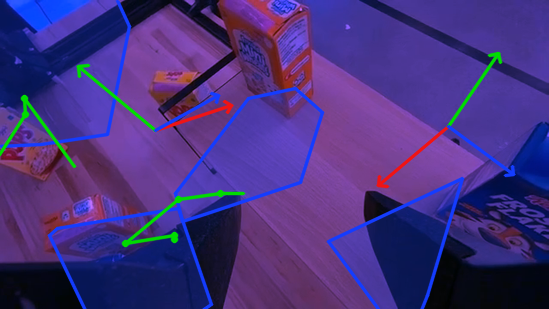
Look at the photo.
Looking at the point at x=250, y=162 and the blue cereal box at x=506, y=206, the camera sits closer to the blue cereal box at x=506, y=206.
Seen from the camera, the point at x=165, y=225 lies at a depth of 43.7 cm.
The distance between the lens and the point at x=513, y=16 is 168.2 cm.
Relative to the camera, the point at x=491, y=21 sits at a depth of 168.8 cm.
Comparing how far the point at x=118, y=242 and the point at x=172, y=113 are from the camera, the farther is the point at x=172, y=113.
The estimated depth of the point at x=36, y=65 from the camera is 57.8 cm.
